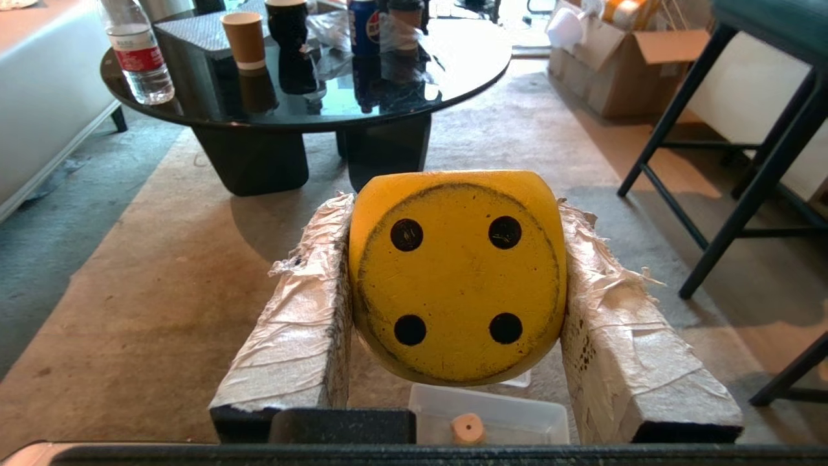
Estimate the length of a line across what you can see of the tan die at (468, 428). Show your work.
Physical span: about 5.5 cm
Edges: (452, 433), (484, 425)
Span in the image = sqrt((484 - 452)^2 + (433 - 425)^2) = 33 px
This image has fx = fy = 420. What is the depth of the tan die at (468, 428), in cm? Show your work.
Depth = focal length * physical span / span in the image = 420 * 5.5 / 33 = 70.0 cm
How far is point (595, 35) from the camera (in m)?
1.570
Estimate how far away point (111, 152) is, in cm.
143.8
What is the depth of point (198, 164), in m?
1.387
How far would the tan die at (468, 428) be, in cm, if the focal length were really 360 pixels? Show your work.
Depth = focal length * physical span / span in the image = 360 * 5.5 / 33 = 60.0 cm
